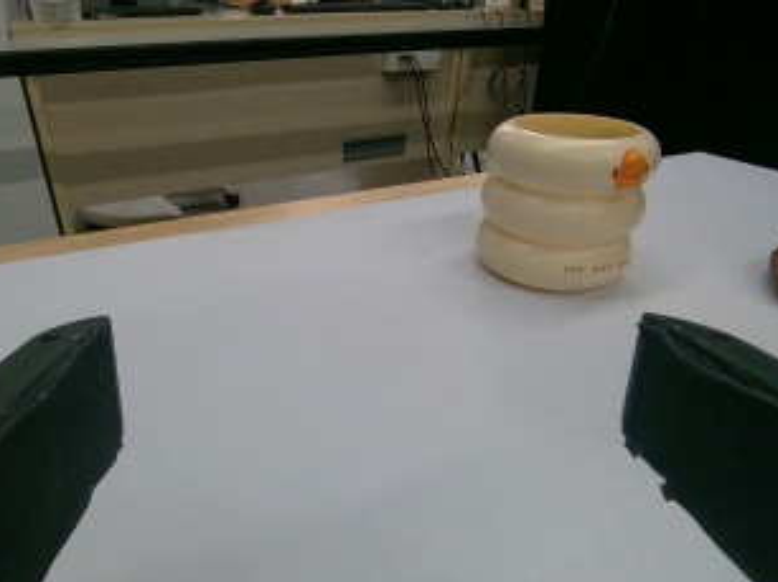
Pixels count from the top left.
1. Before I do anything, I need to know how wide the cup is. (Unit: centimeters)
10.1
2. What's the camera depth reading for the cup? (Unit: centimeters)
33.4
